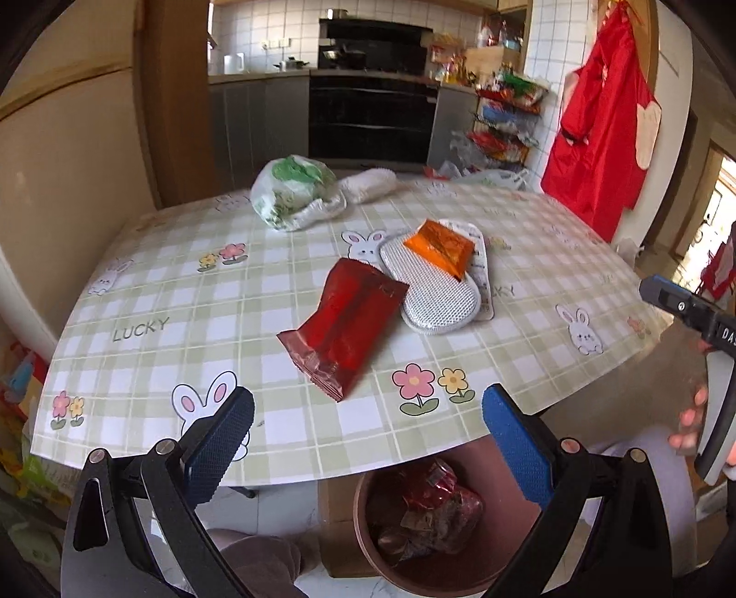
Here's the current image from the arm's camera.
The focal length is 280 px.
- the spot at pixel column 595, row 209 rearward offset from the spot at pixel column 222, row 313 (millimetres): 366
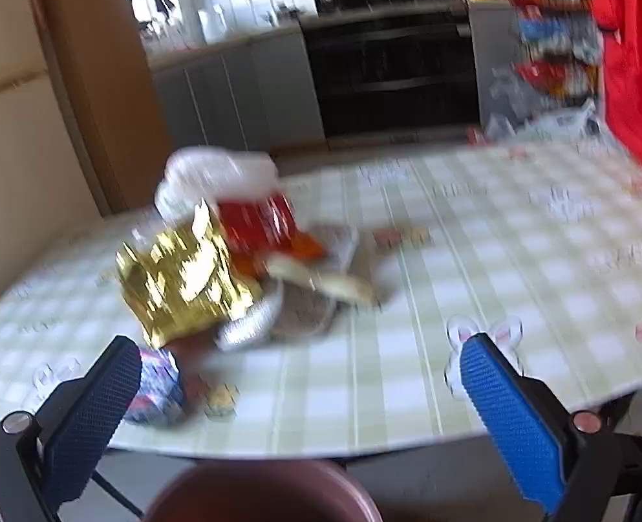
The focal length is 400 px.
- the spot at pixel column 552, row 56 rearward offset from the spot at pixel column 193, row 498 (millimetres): 912
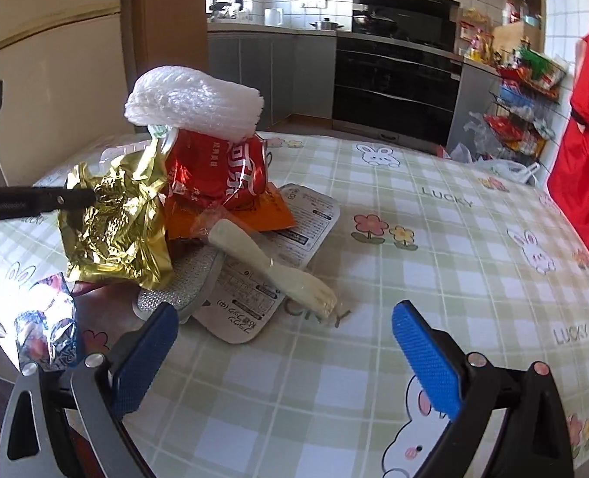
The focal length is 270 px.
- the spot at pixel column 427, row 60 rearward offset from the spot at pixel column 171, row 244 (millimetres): 1136
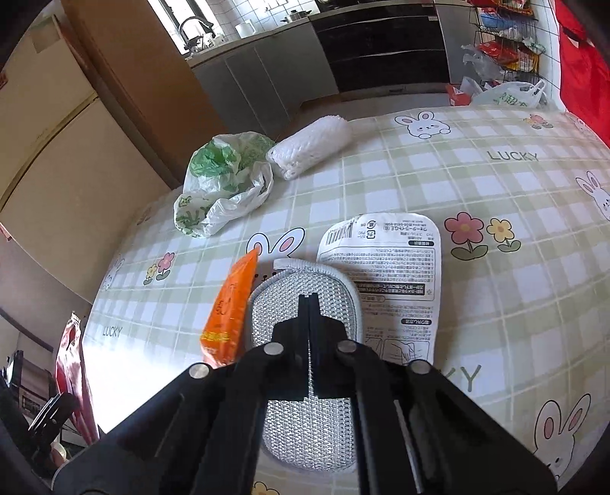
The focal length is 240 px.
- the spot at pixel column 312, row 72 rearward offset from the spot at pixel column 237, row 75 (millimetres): 502
